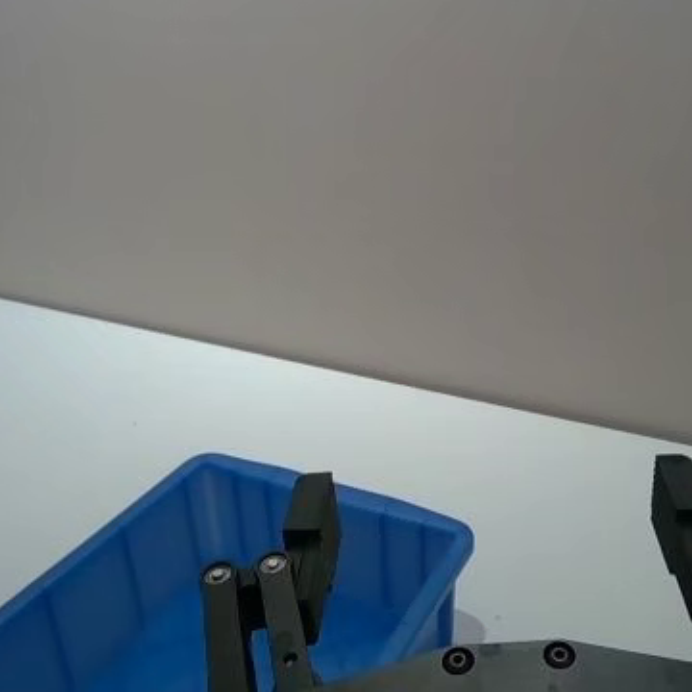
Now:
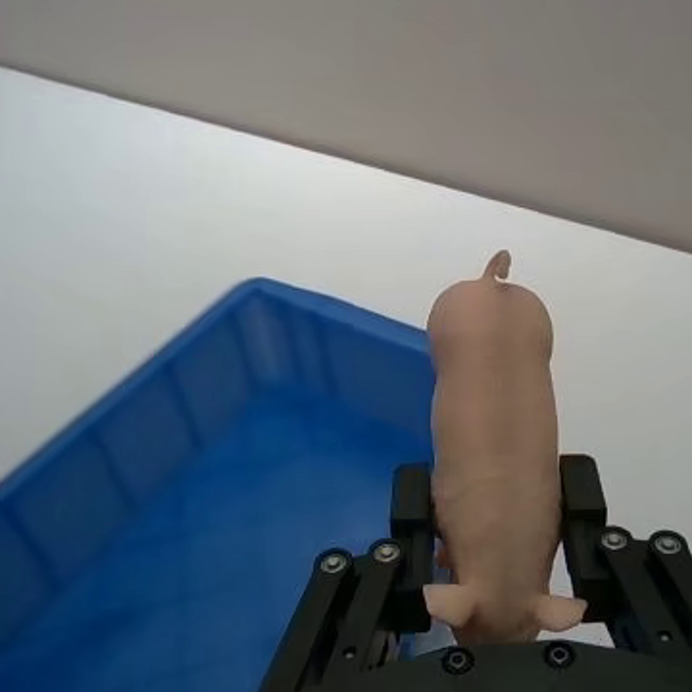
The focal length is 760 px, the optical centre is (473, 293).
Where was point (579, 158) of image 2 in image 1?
[498, 347]
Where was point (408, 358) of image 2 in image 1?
[353, 517]
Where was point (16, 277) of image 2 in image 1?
out of view
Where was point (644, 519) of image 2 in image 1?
hidden
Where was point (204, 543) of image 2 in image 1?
out of view
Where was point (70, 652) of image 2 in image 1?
out of view
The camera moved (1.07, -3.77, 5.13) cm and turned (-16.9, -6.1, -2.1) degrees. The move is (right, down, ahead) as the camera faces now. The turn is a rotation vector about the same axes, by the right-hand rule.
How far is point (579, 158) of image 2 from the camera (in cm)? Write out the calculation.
Same point in image 1: (498, 347)
Lens distortion: small
With the camera's turn undone = (498, 347) rotated by (16.9, 6.1, 2.1) degrees = (584, 122)
Shift in y = 122 - 158 = -36 px
Pixels from centre = 122 - 293 = -171 px
Depth = (focal length × move down - pixels from centre × move ahead) / shift = (760 × (-3.77) - (-171) × 5.13) / (-36) = (-2865.2 - (-877.23)) / (-36) = -1987.97 / (-36) = 55.2 cm
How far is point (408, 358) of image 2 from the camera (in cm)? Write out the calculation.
Same point in image 1: (353, 517)
Lens distortion: small
With the camera's turn undone = (353, 517) rotated by (16.9, 6.1, 2.1) degrees = (435, 283)
Shift in y = 283 - 358 = -75 px
Pixels from centre = 283 - 293 = -10 px
Depth = (focal length × move down - pixels from centre × move ahead) / shift = (760 × (-3.77) - (-10) × 5.13) / (-75) = (-2865.2 - (-51.3)) / (-75) = -2813.9 / (-75) = 37.5 cm
